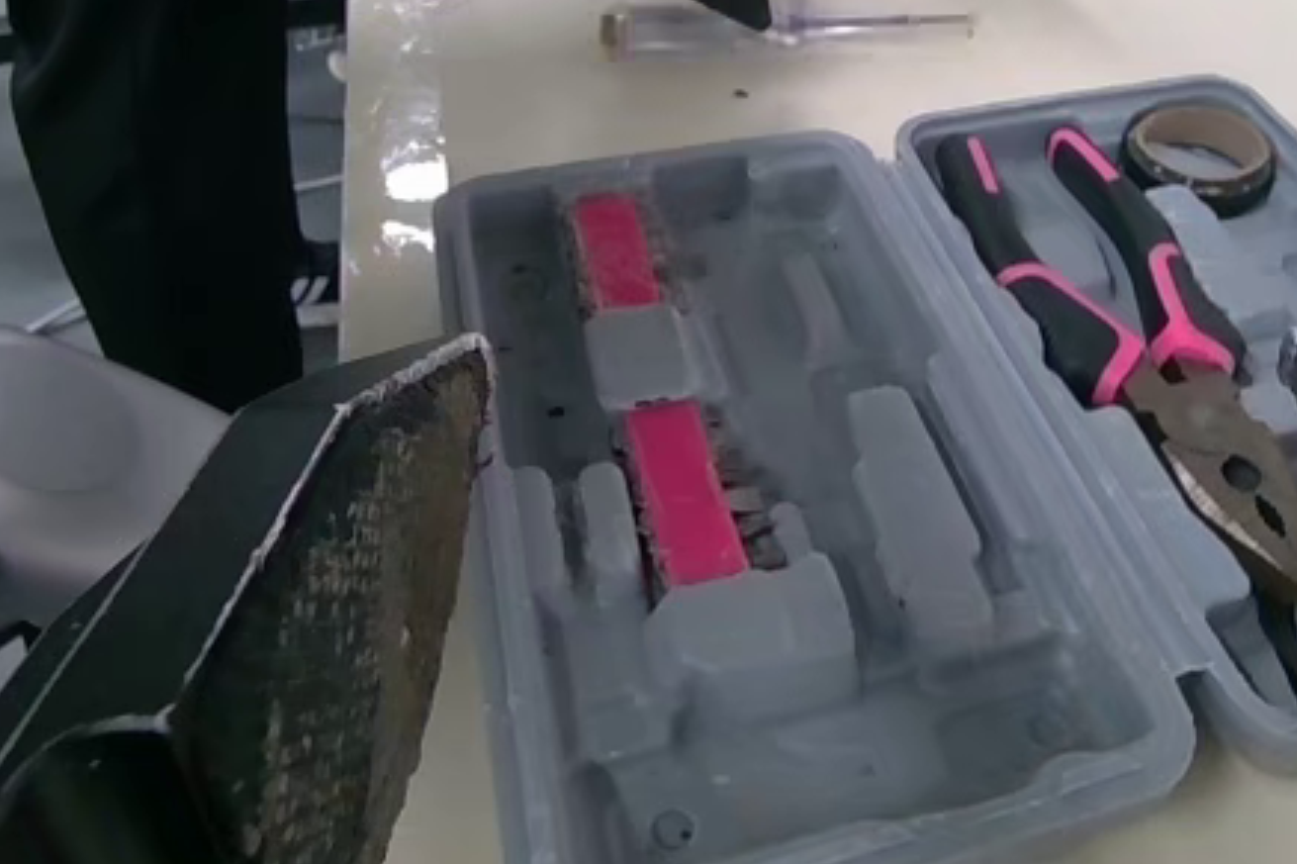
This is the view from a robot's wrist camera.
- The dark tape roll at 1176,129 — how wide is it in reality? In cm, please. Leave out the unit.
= 4.4
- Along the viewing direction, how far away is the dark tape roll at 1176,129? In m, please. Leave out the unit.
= 0.344
